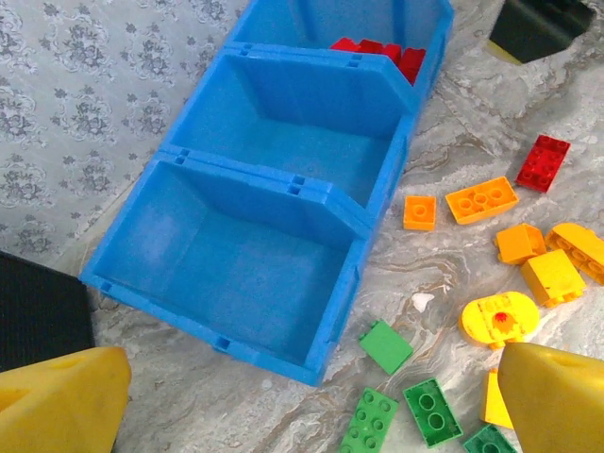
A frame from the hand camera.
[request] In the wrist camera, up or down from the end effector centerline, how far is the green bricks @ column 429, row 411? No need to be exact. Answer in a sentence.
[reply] In the gripper frame, the vertical correction needed to align with the green bricks @ column 429, row 411 is 21 centimetres down.
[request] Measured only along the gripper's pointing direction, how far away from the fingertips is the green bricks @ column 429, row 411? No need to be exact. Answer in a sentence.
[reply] For the fingertips to be even with the green bricks @ column 429, row 411, the arm must advance 15 centimetres.
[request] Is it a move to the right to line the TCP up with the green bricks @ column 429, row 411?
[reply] Yes.
